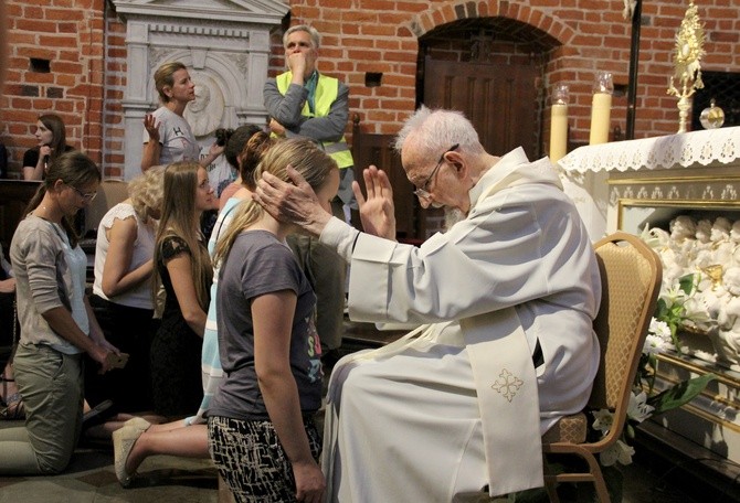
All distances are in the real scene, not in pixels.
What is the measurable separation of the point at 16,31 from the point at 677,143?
195 inches

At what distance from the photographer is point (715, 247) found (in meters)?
3.28

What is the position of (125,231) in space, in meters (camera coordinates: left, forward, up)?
(1.05, 3.75, 0.09)

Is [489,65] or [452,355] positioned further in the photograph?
[489,65]

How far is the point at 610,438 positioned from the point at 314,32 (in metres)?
3.29

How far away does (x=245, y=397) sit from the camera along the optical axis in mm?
2100

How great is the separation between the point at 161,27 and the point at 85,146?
1061mm

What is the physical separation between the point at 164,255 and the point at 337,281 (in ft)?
3.22

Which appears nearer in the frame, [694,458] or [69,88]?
[694,458]

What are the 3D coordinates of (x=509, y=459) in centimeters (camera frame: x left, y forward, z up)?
(-33, 206, -49)

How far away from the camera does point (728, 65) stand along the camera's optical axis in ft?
23.4

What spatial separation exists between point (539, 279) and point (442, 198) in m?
0.45

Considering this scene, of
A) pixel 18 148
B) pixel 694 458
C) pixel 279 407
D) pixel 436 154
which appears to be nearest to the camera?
pixel 279 407

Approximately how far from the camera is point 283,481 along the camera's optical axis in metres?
2.10

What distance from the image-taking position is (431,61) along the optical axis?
7281mm

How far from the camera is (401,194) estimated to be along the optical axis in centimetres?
688

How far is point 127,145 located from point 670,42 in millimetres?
4398

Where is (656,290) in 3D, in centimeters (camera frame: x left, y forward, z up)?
(-70, 214, -10)

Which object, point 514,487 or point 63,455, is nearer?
point 514,487

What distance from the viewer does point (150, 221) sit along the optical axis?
3912 mm

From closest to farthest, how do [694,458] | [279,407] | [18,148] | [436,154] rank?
[279,407] < [436,154] < [694,458] < [18,148]

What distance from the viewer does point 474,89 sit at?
24.0ft

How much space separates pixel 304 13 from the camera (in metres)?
6.68
